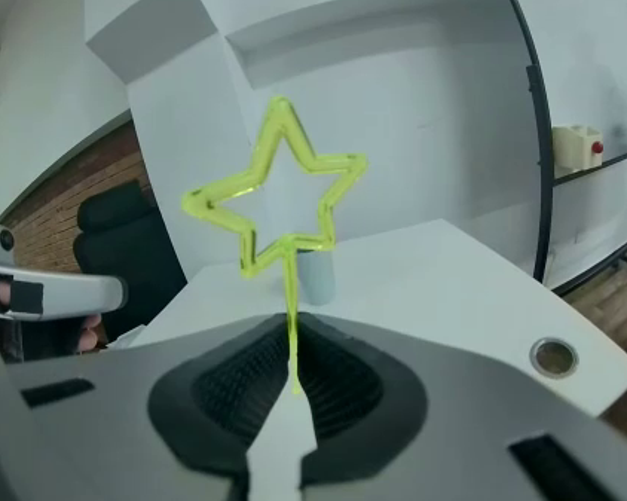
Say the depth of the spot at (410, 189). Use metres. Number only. 0.775
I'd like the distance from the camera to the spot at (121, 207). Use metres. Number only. 0.711
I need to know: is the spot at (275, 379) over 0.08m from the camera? Yes.
